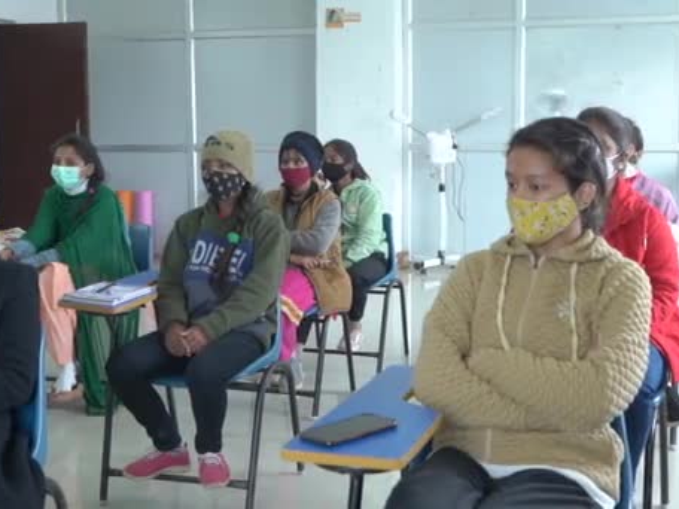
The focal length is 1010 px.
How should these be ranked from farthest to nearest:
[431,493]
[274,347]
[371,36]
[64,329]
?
[371,36] → [64,329] → [274,347] → [431,493]

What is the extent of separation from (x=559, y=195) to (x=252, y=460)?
52.4 inches

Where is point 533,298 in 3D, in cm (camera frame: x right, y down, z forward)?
(40, 9, 206)

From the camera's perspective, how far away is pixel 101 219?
3981 millimetres

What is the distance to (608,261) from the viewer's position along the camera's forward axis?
2.07 meters

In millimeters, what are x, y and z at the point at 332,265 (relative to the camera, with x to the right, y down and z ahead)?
(-27, 45, 4051)

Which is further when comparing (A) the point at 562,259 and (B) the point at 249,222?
(B) the point at 249,222

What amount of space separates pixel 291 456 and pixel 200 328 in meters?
1.33

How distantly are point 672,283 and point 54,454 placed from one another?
87.5 inches

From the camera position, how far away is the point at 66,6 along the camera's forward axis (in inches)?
346

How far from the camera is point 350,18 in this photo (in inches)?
306

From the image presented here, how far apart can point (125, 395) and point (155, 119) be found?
5.99 m

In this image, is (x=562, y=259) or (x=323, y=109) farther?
(x=323, y=109)

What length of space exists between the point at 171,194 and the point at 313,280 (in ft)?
16.6

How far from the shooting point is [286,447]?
1775 millimetres

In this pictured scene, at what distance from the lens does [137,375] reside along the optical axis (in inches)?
119

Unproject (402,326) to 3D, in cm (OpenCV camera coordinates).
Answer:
(33, 38, 531)

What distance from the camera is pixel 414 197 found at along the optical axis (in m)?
8.22

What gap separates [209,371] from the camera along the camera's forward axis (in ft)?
9.63

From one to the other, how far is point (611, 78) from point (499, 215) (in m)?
1.34

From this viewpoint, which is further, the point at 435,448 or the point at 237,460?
the point at 237,460

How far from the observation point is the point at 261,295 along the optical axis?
10.2 ft

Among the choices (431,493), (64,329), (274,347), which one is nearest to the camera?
(431,493)
